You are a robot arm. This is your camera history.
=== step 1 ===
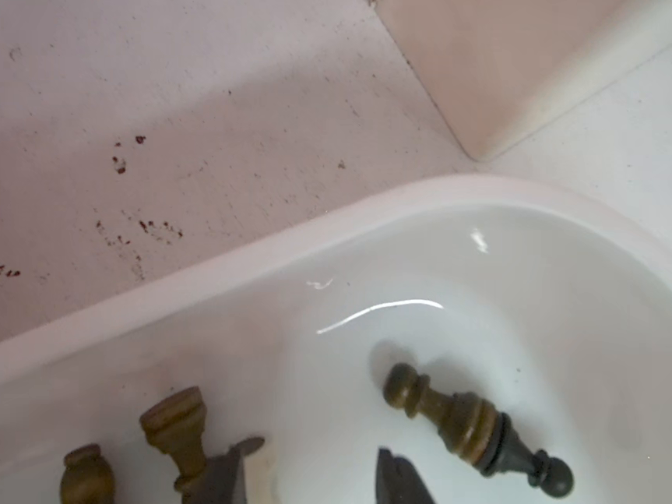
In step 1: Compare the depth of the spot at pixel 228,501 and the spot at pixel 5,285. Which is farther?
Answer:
spot at pixel 5,285
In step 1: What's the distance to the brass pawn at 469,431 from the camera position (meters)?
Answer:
0.139
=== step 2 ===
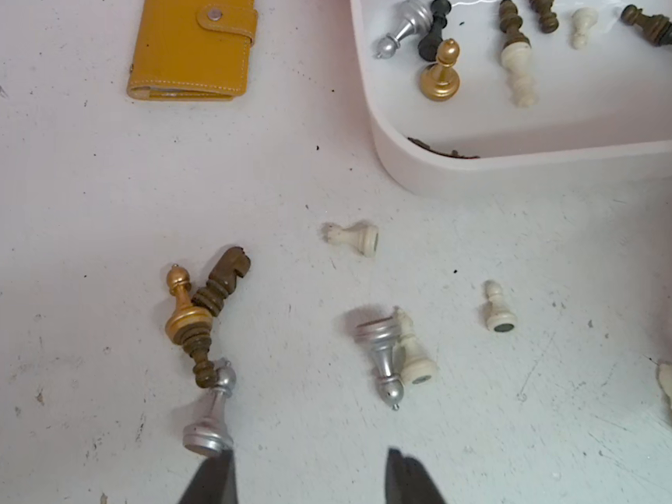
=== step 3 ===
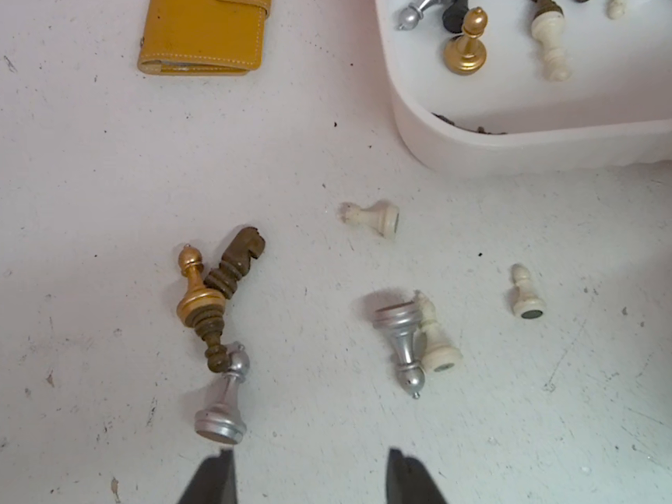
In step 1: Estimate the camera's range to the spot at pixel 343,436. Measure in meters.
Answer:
0.147
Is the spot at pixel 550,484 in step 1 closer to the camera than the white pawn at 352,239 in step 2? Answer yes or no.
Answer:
yes
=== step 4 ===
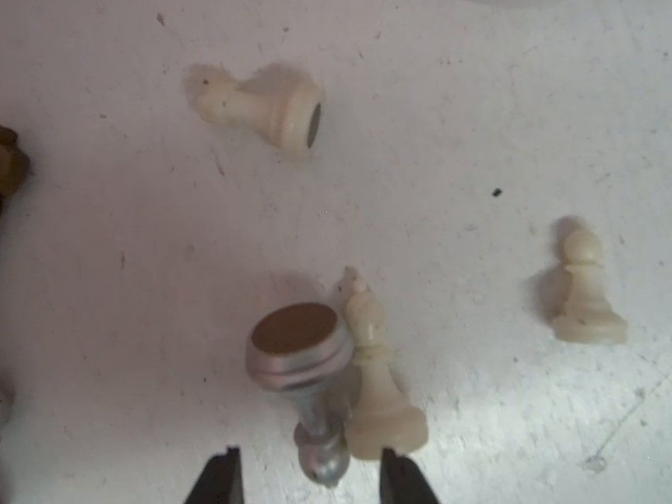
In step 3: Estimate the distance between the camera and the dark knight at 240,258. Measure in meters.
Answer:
0.277
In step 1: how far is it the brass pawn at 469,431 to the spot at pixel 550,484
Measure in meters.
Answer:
0.025
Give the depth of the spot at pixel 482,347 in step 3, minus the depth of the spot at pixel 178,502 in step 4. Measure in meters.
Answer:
0.136
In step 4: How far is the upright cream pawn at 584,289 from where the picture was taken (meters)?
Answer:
0.130
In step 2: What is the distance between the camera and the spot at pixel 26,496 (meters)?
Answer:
0.268
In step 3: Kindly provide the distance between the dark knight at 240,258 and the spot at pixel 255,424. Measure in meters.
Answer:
0.078
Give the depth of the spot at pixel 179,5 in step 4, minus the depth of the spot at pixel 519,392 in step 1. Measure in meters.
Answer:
-0.031
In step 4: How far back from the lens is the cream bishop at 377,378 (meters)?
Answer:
0.136
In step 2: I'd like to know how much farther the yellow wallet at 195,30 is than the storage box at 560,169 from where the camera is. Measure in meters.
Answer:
0.061
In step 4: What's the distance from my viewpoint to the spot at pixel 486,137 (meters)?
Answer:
0.129
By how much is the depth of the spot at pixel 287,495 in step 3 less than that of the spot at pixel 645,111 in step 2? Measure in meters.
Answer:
0.079
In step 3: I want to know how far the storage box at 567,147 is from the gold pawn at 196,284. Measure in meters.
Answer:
0.194
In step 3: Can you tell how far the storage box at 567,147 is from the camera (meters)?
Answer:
0.248
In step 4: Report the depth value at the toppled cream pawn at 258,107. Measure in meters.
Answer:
0.119
